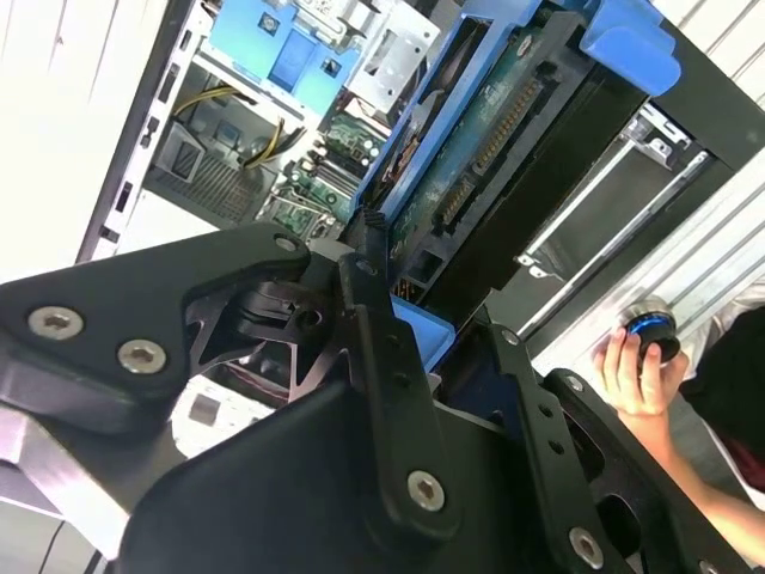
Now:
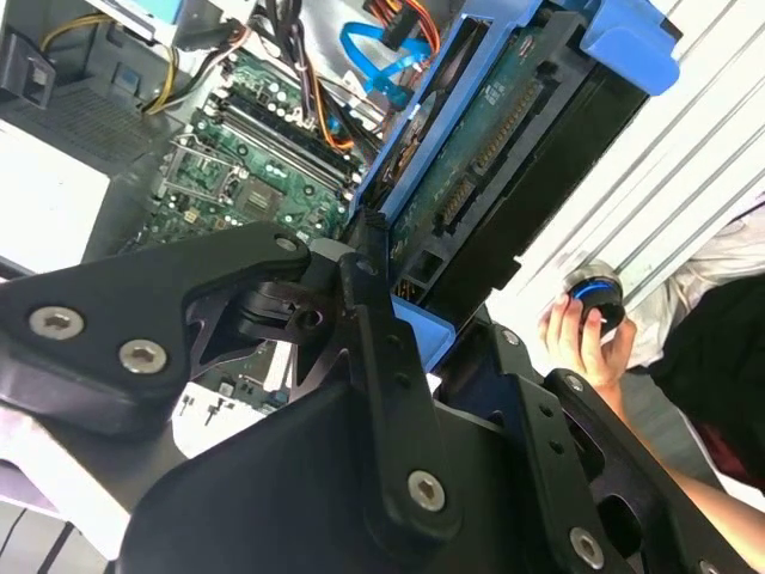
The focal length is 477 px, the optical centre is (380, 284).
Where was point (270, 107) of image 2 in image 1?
[364, 162]
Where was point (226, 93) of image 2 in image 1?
[325, 151]
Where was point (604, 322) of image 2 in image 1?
[662, 356]
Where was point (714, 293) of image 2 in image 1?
[747, 316]
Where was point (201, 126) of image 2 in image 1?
[295, 177]
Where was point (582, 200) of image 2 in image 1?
hidden
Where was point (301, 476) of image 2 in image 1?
on the gripper
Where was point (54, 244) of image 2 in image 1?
hidden
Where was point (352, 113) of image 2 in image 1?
hidden
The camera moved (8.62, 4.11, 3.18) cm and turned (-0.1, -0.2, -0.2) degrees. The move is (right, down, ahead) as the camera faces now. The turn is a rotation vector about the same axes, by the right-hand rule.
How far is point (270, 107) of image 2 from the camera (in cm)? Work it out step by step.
In image 1: (364, 162)
Lens distortion: small
With the camera's turn undone = (364, 162) rotated by (0.1, 0.2, 0.2) degrees = (366, 161)
Shift in x = 366 - 270 = 96 px
Pixels from centre = 366 - 380 = -14 px
Depth = (focal length * move right - pixels from centre * move ahead) / shift = (477 * 8.62 - (-14) * 3.18) / 96 = (4111.74 - (-44.52)) / 96 = 4156.26 / 96 = 43.3 cm
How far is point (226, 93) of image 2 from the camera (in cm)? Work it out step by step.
In image 1: (325, 151)
Lens distortion: small
With the camera's turn undone = (325, 151) rotated by (0.1, 0.2, 0.2) degrees = (327, 150)
Shift in x = 327 - 226 = 101 px
Pixels from centre = 327 - 380 = -53 px
Depth = (focal length * move right - pixels from centre * move ahead) / shift = (477 * 8.62 - (-53) * 3.18) / 101 = (4111.74 - (-168.54)) / 101 = 4280.28 / 101 = 42.4 cm
